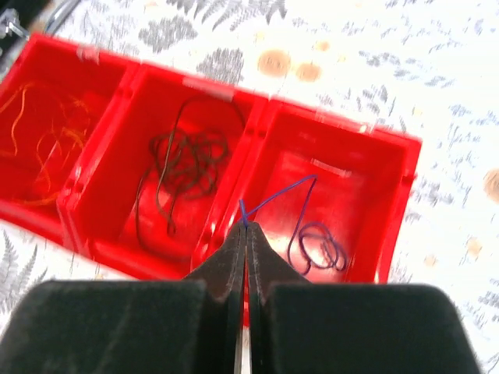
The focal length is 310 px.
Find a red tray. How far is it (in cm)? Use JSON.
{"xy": [49, 66], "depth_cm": 29.7}
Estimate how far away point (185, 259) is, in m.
0.293
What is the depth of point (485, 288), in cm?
26.3
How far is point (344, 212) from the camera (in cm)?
29.1
